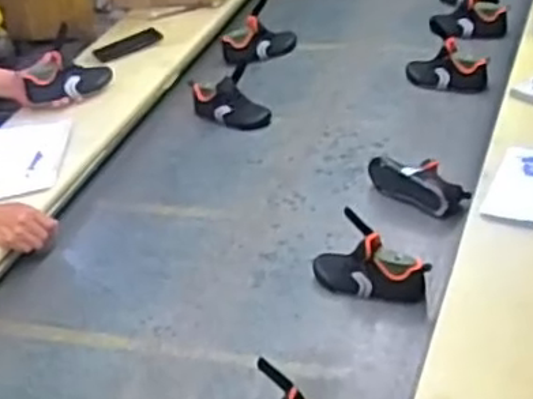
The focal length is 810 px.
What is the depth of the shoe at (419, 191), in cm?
149.1
